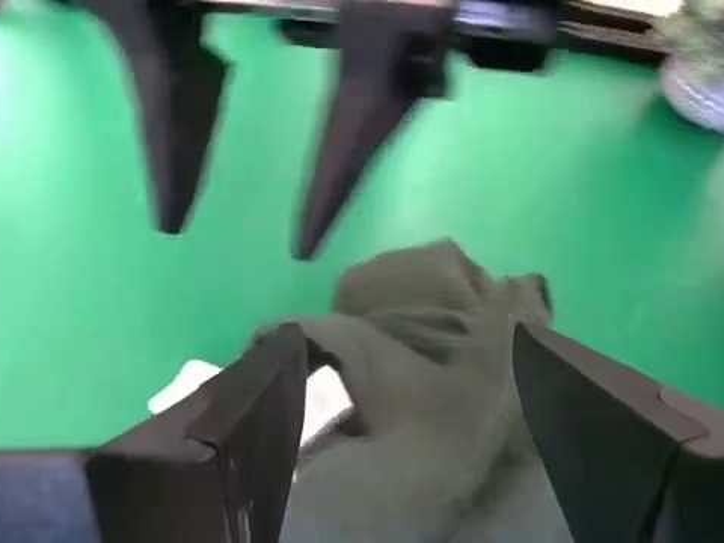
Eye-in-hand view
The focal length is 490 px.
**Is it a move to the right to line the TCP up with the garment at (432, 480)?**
yes

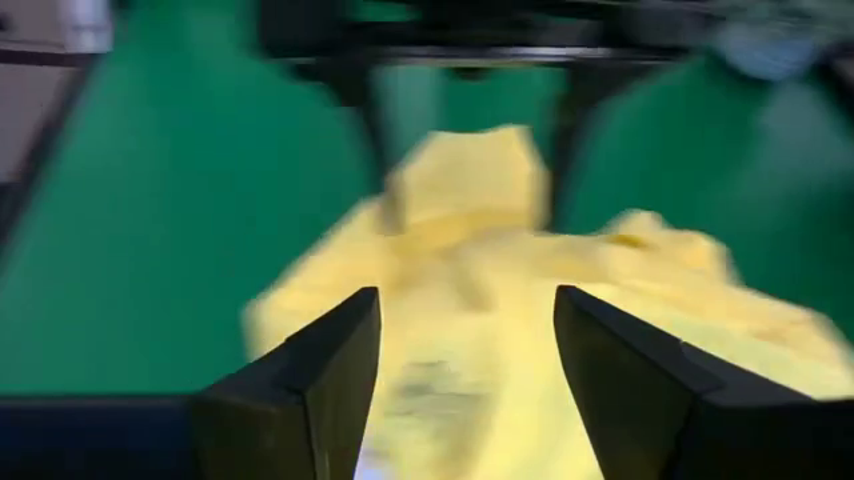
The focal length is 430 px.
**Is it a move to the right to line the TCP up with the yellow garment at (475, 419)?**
yes

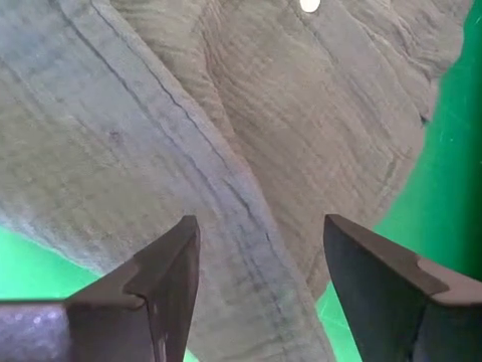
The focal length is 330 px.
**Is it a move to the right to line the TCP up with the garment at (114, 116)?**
no

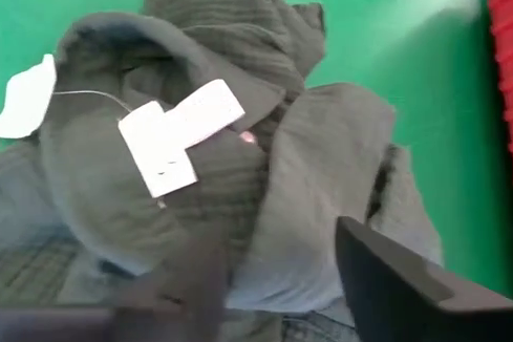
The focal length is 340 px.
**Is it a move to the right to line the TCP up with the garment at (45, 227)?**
no

